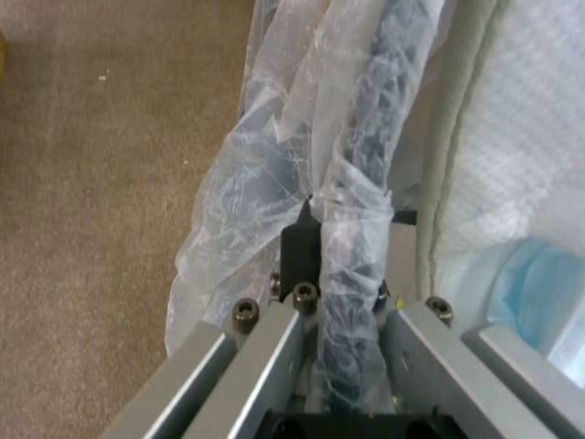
Say the depth of point <84, 144>.
Answer:
514 mm
How far into the scene is point <83, 356>, counting from the camera?
Answer:
378 mm
Is point <70, 76> further away from the camera than point <443, 325>? Answer yes or no.
Answer:
yes
Give me the depth of point <187, 161>.
Answer:
540 mm
